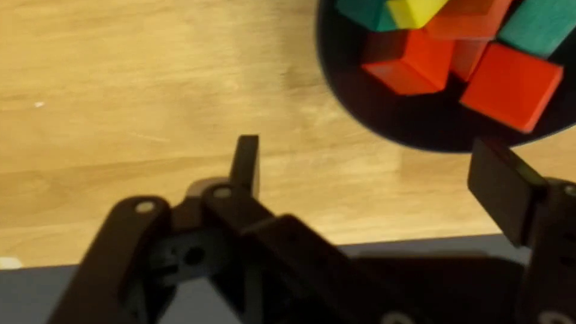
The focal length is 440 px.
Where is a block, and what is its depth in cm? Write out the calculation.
Position in the image: (511, 86)
Opposite edges: (496, 120), (527, 54)
Span in the image = sqrt((527 - 496)^2 + (120 - 54)^2) = 73 px
Actual span ≈ 3.8 cm
Distance = focal length * actual span / span in the image = 440 * 3.8 / 73 = 22.9 cm
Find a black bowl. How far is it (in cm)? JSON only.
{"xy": [421, 124], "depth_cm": 24.7}
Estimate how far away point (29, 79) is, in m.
0.29
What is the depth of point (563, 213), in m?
0.10
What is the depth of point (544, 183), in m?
0.13
